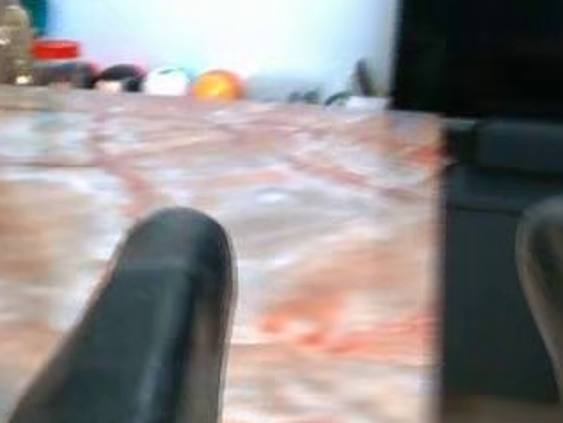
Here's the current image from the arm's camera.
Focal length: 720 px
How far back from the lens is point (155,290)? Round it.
3 inches.

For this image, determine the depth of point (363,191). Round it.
23 inches.

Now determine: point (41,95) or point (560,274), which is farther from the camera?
Point (41,95).

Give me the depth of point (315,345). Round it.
14 inches.

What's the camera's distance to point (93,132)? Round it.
30 inches.

